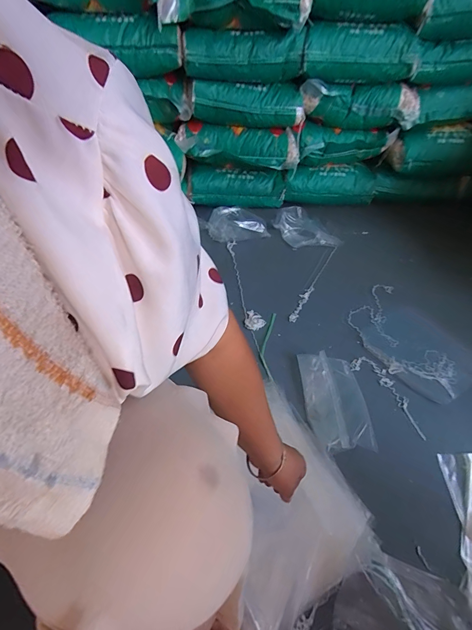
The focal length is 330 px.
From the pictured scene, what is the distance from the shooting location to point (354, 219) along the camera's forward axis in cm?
130.6

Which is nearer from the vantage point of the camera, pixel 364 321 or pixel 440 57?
pixel 364 321

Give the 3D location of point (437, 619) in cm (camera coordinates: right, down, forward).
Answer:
(29.2, 44.1, 48.2)

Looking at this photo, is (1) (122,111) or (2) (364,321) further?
(2) (364,321)

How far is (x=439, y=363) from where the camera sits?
0.81 m

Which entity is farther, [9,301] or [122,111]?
[122,111]

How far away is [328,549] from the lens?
0.54 metres

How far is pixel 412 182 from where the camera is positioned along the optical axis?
125.8cm

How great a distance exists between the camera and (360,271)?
1145 mm

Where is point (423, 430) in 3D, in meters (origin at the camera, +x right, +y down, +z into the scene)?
(0.394, 0.241, 0.697)

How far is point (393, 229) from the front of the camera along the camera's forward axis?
125.6cm

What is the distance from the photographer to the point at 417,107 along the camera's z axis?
1075 mm

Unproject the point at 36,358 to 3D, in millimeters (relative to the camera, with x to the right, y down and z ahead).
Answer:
(-84, 18, 139)

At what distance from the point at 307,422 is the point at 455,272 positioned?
0.86 meters

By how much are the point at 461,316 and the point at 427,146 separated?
61.3 centimetres

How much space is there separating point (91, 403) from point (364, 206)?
136.4cm

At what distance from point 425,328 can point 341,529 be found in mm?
601

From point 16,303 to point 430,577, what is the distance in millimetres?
687

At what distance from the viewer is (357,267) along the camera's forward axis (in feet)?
3.77

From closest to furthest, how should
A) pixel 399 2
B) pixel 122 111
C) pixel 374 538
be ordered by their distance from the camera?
pixel 122 111
pixel 374 538
pixel 399 2

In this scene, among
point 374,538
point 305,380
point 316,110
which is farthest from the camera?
point 316,110

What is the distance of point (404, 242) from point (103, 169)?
1289mm

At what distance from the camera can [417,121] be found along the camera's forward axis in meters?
1.11
